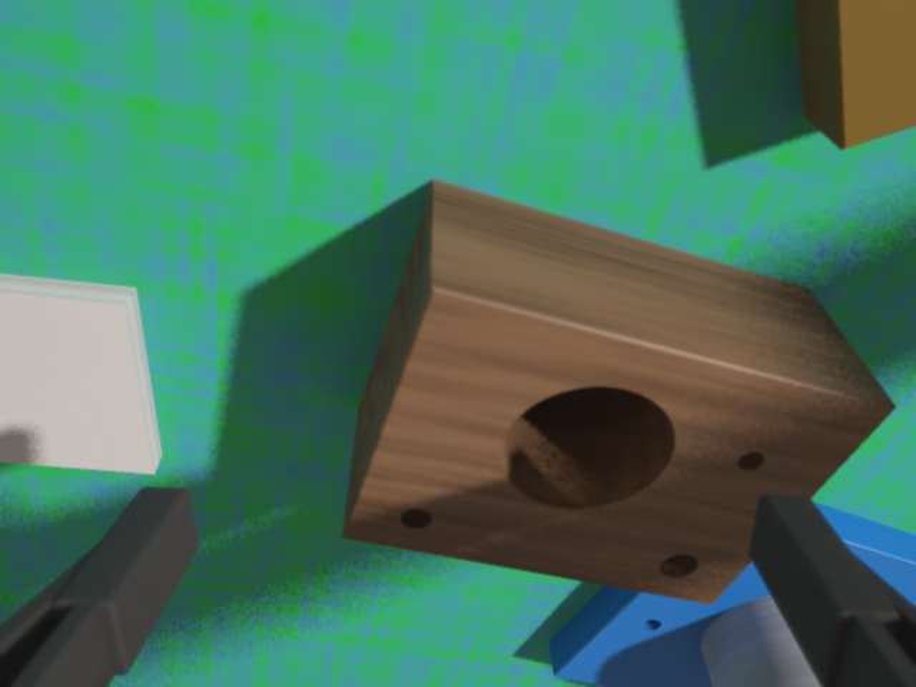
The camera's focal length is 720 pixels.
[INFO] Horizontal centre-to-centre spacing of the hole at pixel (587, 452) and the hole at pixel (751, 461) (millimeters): 31
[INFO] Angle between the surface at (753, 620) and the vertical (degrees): 0
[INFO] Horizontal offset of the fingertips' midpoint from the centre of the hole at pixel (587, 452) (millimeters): 24
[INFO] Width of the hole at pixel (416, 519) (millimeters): 6
